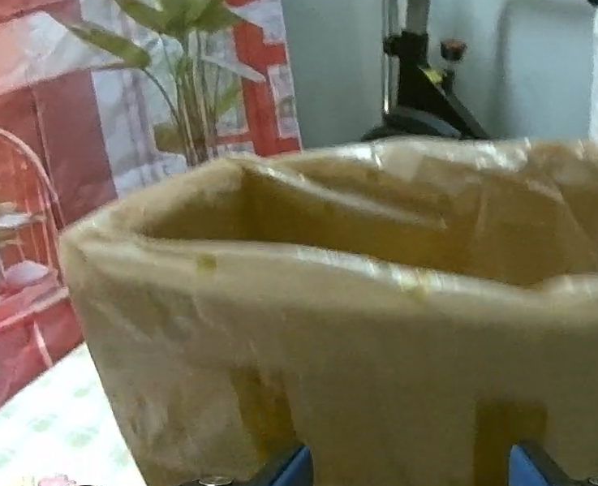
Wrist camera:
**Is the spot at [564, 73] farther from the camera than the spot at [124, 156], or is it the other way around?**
The spot at [564, 73].

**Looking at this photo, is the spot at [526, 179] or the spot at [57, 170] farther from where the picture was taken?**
The spot at [57, 170].

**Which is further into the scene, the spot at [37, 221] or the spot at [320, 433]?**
The spot at [37, 221].

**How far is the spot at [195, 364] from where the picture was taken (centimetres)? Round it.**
Around 28 centimetres.

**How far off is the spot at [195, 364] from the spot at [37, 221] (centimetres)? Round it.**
Around 85 centimetres.

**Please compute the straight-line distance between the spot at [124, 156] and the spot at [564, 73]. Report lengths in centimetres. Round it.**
Around 95 centimetres.

